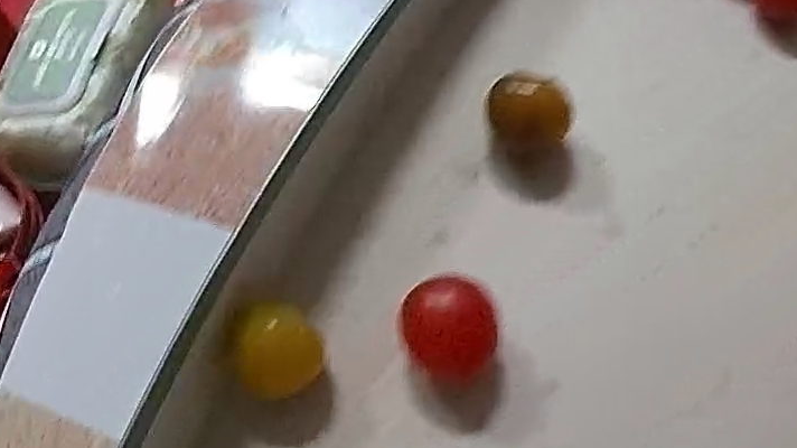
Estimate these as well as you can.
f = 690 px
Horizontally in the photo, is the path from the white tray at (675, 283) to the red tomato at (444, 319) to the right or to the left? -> left
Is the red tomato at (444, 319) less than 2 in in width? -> yes
